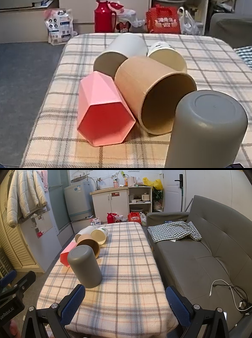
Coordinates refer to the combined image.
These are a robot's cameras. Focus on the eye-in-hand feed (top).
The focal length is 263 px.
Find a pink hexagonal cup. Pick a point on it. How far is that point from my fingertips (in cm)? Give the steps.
Where the fingertips would meet: at (113, 159), depth ≈ 13.1 cm
Pink hexagonal cup: at (102, 112), depth ≈ 30.0 cm
Forward = object depth − fingertip depth = 30.0 − 13.1 = 16.9 cm
Right of the fingertips ≈ -1.3 cm
Down from the fingertips ≈ -0.9 cm
Straight-line distance = √(forward² + right² + down²) = √(16.9² + (-1.3)² + (-0.9)²) = 17.0 cm
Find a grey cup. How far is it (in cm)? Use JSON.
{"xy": [202, 146], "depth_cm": 21.1}
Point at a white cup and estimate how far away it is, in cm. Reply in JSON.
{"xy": [119, 55], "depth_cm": 39.7}
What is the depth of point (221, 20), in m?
1.07
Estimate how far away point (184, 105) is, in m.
0.23
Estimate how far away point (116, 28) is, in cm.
181.4
